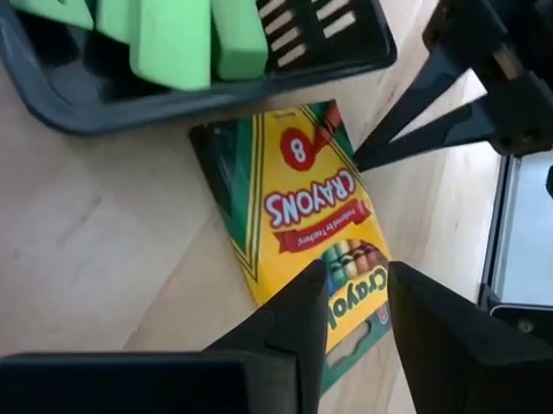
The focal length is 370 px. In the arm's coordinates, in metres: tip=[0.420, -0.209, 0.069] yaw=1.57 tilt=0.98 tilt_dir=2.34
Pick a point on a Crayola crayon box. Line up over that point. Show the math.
Crayola crayon box: at (287, 185)
Where the gripper would land: (276, 282)
Offset right in the image: about 0.003 m
Offset up in the image: about 0.037 m
Image right, in the arm's axes = (cos(yaw), sin(yaw)) = (cos(1.57), sin(1.57)) = (0.001, 1.000)
Image up, in the arm's axes = (-sin(yaw), cos(yaw)) = (-1.000, 0.001)
Move = offset right * image right + offset up * image up = 0.003 * (0.001, 1.000) + 0.037 * (-1.000, 0.001) = (-0.037, 0.003) m
New position = tip + move = (0.420, -0.209) + (-0.037, 0.003) = (0.383, -0.206) m
Length of the move = sqrt((-0.037)^2 + 0.003^2) = 0.037 m
Lined up before moving (within 0.02 m)? 0.037 >= 0.02, so no
